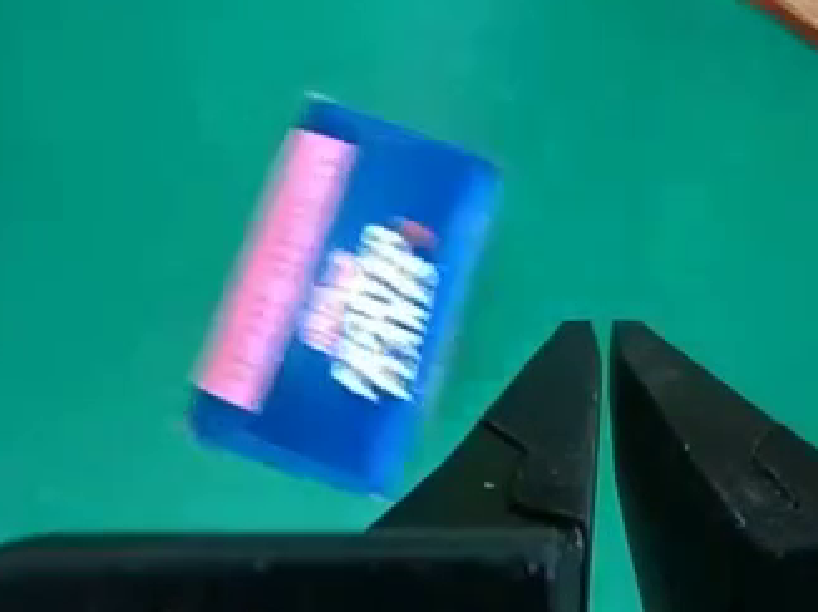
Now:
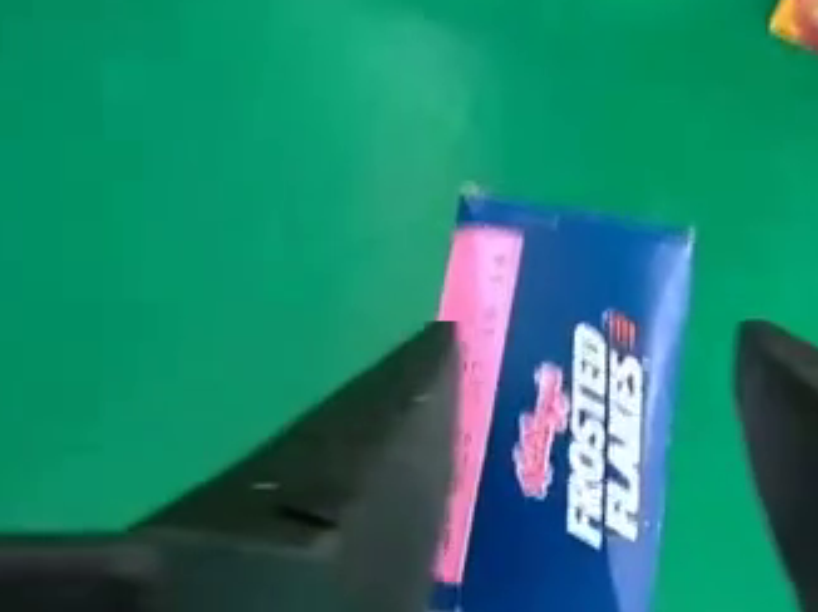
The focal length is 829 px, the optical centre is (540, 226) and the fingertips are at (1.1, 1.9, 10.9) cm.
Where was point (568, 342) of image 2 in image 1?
[359, 235]
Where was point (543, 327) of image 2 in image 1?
[352, 221]
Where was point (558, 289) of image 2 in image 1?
[376, 193]
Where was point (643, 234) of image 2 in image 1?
[461, 160]
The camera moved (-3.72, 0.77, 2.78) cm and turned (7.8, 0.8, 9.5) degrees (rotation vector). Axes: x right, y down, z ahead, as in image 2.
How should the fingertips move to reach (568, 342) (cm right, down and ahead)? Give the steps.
Same point in image 1: (359, 235)
Lens distortion: small
Corrected for the turn = (359, 235) rotated by (-7.8, -0.8, -9.5) degrees = (358, 380)
Shift in x = 358 - 568 = -210 px
Pixels from centre = 358 - 540 = -182 px
Depth = (focal length * move right - pixels from centre * move ahead) / shift = (829 * (-3.72) - (-182) * 2.78) / (-210) = (-3083.88 - (-505.96)) / (-210) = -2577.92 / (-210) = 12.3 cm
Right of the camera = (x - centre x) * depth / focal length = (568 - 540) * 12.3 / 829 = 0.4 cm
Down from the camera = (y - centre y) * depth / focal length = (342 - 226) * 12.3 / 829 = 1.7 cm
Offset = (right, down, depth) - fingertips = (0.4, 1.7, 12.3) - (1.1, 1.9, 10.9) = (-0.7, -0.2, 1.4) cm
Between the fingers? maybe
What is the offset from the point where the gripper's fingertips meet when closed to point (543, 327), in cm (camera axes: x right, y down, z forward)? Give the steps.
Same point in image 1: (352, 221)
Lens distortion: small
Corrected for the turn = (352, 221) rotated by (-7.8, -0.8, -9.5) degrees = (349, 367)
Shift in x = 349 - 543 = -194 px
Pixels from centre = 349 - 540 = -191 px
Depth = (focal length * move right - pixels from centre * move ahead) / shift = (829 * (-3.72) - (-191) * 2.78) / (-194) = (-3083.88 - (-530.98)) / (-194) = -2552.9 / (-194) = 13.2 cm
Right of the camera = (x - centre x) * depth / focal length = (543 - 540) * 13.2 / 829 = 0.0 cm
Down from the camera = (y - centre y) * depth / focal length = (327 - 226) * 13.2 / 829 = 1.6 cm
Offset = (right, down, depth) - fingertips = (0.0, 1.6, 13.2) - (1.1, 1.9, 10.9) = (-1.1, -0.3, 2.3) cm
Between the fingers? no
